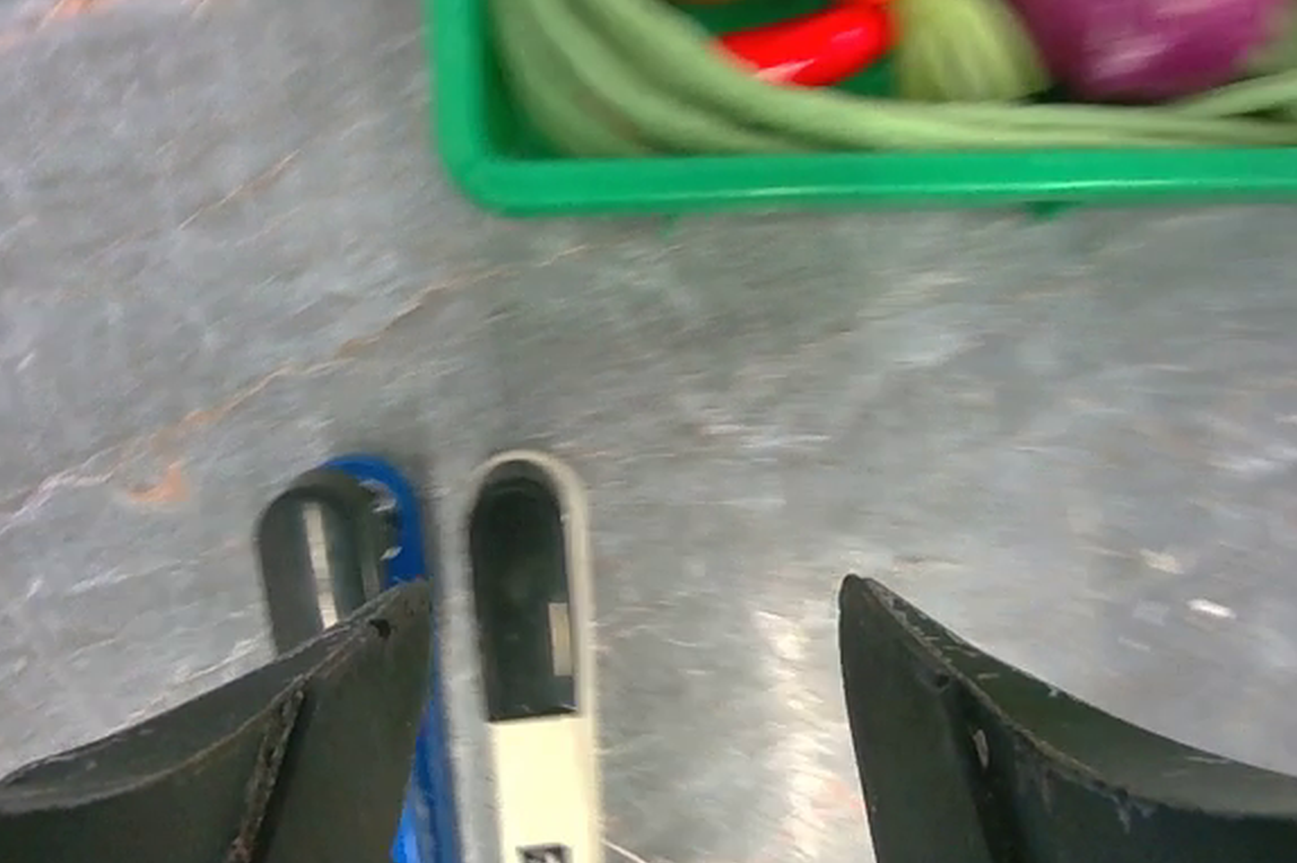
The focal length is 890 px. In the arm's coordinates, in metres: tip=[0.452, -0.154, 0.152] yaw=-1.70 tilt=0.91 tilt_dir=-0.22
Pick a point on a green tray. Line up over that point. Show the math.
Green tray: pixel (500, 161)
Where the gripper would land: (590, 565)
Gap right in the image: about -0.026 m
Gap up in the image: about 0.104 m
Image right, in the arm's axes = (cos(yaw), sin(yaw)) = (cos(-1.70), sin(-1.70)) = (-0.129, -0.992)
Image up, in the arm's axes = (-sin(yaw), cos(yaw)) = (0.992, -0.129)
Move = gap right * image right + gap up * image up = -0.026 * (-0.129, -0.992) + 0.104 * (0.992, -0.129) = (0.107, 0.012) m
Goal = tip + move = (0.452, -0.154) + (0.107, 0.012) = (0.559, -0.142) m
Distance to move = sqrt(0.107^2 + 0.012^2) = 0.108 m
Lined up to begin with (within 0.02 m)? 0.108 >= 0.02, so no
